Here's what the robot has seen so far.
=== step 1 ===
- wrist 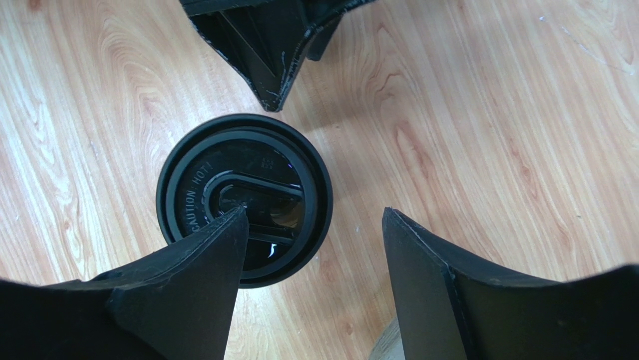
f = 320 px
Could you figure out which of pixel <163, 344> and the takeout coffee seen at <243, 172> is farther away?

The takeout coffee seen at <243, 172>

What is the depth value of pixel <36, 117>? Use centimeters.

26.4 centimetres

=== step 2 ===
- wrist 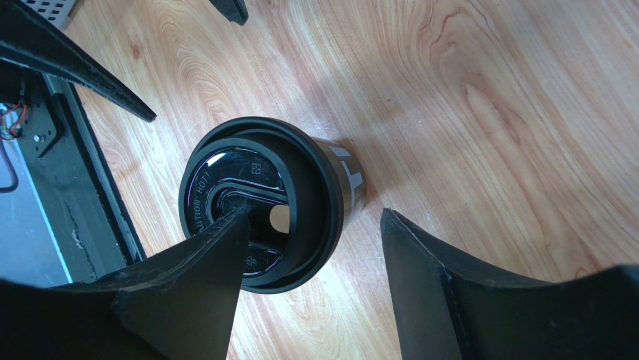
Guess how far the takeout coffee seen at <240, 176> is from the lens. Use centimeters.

14.8 centimetres

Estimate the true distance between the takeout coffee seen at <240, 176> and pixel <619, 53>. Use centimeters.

20.3 centimetres

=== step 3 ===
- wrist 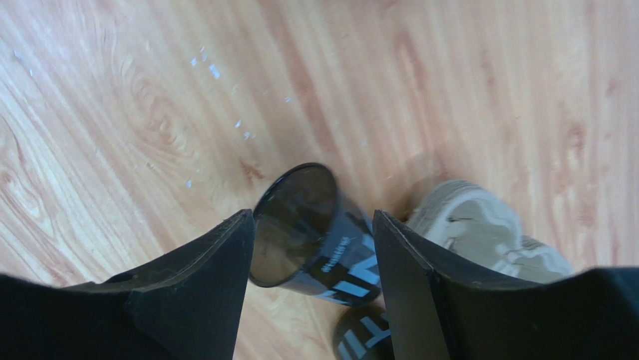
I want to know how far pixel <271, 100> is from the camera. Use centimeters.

23.5 centimetres

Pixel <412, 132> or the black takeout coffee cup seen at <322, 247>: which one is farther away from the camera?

Pixel <412, 132>

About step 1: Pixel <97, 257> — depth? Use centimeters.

26.3 centimetres

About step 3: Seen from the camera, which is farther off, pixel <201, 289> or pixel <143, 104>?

Pixel <143, 104>

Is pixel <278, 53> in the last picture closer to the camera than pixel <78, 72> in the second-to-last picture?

No

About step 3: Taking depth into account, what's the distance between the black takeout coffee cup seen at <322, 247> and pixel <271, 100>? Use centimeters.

11.6 centimetres

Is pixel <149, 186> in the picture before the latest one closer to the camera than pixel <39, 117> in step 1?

No

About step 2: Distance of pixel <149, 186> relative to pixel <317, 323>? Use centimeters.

22.6 centimetres

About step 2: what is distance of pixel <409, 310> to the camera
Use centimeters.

10.3 centimetres

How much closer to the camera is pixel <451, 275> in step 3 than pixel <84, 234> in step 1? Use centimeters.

19.0 centimetres

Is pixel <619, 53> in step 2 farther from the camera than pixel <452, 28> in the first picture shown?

No

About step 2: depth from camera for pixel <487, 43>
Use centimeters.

19.1 centimetres

